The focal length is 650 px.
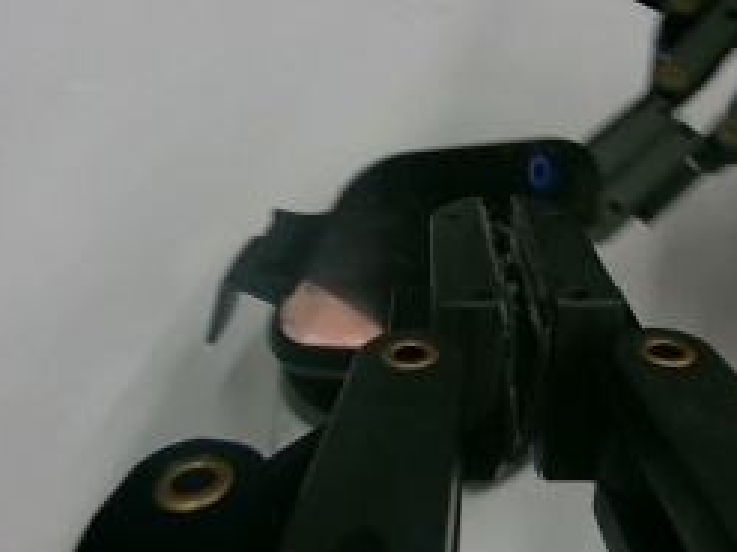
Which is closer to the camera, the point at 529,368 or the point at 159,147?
the point at 529,368

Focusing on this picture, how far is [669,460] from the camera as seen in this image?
0.06m

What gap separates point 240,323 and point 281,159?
0.291ft

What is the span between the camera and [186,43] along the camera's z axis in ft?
1.12

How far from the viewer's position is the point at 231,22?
356mm

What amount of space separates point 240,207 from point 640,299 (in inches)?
7.56

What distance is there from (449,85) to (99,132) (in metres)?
0.18

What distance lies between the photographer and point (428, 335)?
80 millimetres

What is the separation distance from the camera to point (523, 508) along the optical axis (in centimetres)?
24.2

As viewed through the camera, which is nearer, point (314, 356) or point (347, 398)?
point (347, 398)

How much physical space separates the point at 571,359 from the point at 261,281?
0.405 ft

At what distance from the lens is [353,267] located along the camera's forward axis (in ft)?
0.59

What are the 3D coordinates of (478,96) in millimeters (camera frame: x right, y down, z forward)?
(63, -102, 362)

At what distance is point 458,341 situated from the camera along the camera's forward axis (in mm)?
83

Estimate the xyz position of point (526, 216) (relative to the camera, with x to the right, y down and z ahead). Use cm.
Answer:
(2.7, -1.0, 10.7)

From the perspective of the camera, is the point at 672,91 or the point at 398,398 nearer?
the point at 398,398

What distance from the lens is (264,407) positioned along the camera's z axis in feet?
0.81
